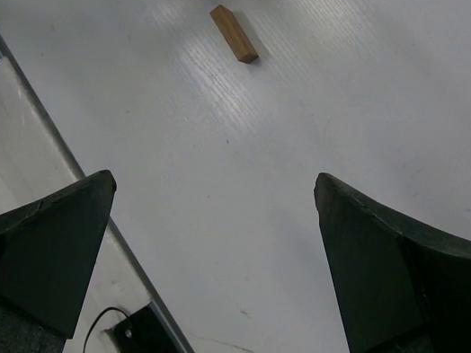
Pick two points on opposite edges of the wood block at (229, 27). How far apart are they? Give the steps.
True size ≈ 6.4 cm
Edge pixels: (217, 7), (251, 62)
Size in pixels = √((251 - 217)² + (62 - 7)²) = 65 px
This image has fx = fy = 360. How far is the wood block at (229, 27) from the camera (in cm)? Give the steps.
Distance = focal length × true size / size in pixels = 360 × 6.4 / 65 = 35.4 cm
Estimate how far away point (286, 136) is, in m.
0.36
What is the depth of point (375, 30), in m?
0.33
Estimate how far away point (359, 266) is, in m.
0.10
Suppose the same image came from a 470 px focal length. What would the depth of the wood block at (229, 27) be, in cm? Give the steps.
Distance = focal length × true size / size in pixels = 470 × 6.4 / 65 = 46.3 cm
